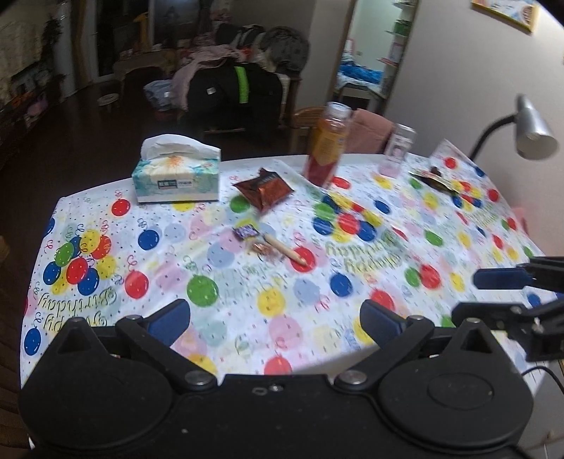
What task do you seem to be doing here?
Handling small objects on a table
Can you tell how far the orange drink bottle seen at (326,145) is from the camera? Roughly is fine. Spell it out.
forty-eight centimetres
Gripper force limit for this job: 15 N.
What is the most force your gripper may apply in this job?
My gripper may apply at most 15 N.
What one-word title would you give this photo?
Tabletop
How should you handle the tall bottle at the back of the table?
Grip firmly and keep it upright
